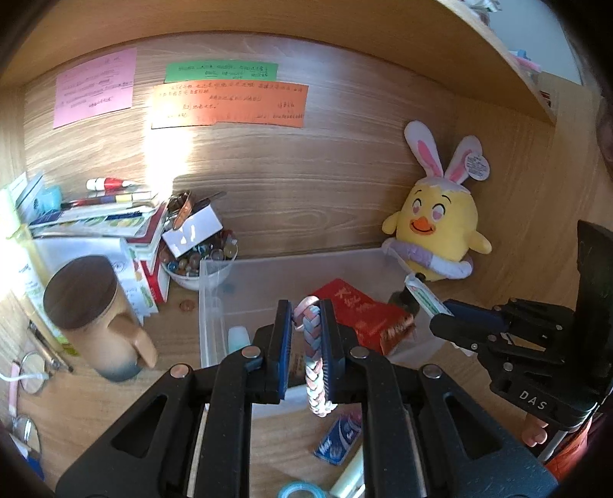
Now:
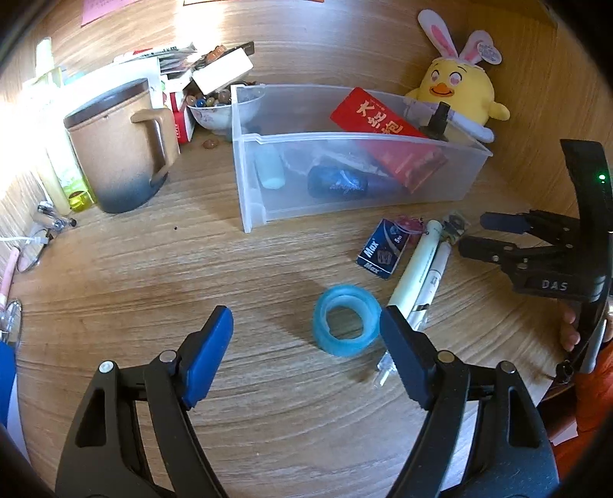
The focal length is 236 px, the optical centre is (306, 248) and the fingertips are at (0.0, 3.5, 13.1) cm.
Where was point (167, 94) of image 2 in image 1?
[138, 262]
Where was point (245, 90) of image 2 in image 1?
[215, 266]
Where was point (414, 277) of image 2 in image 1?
[351, 478]
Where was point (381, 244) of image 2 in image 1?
[334, 441]
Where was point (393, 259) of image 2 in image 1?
[343, 452]
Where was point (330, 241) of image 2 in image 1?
[293, 436]
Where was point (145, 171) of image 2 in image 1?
[130, 358]
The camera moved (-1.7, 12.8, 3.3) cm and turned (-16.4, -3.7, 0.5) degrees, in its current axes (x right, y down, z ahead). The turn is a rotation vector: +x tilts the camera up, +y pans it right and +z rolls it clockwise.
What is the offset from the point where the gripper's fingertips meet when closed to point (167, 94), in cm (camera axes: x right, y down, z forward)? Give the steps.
Match in image 1: (138, 262)
Lens distortion: too large to triangulate
Estimated depth ≈ 18.9 cm
Right of the camera ≈ -15.7 cm
Down from the camera ≈ -17.4 cm
From the fingertips = (right, down, depth) - fingertips = (-15.7, -17.4, 18.9) - (0.0, 3.5, 13.1) = (-15.7, -20.9, 5.8) cm
Between the fingers? no
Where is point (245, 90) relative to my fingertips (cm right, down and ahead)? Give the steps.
Match in image 1: (215, 266)
Lens distortion: too large to triangulate
Estimated depth ≈ 21.8 cm
Right of the camera ≈ -7.0 cm
Down from the camera ≈ -18.0 cm
From the fingertips = (right, down, depth) - fingertips = (-7.0, -18.0, 21.8) - (0.0, 3.5, 13.1) = (-7.0, -21.5, 8.7) cm
Between the fingers? no
